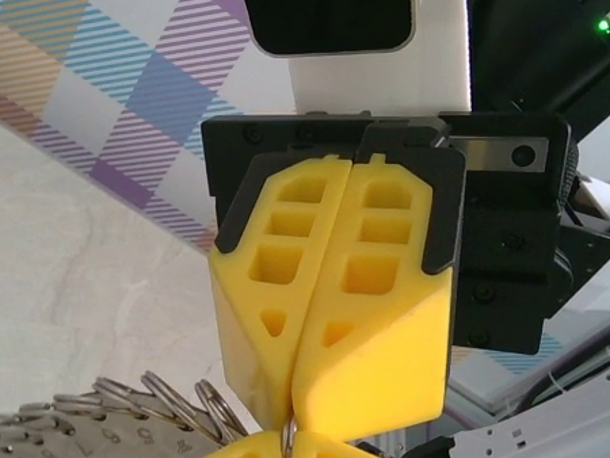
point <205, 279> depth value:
66.5 centimeters
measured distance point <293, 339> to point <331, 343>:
0.7 centimeters
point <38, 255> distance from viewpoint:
53.8 centimeters
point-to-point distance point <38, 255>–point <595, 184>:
49.9 centimeters
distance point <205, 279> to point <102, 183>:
21.9 centimeters
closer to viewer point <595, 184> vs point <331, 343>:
point <331, 343>
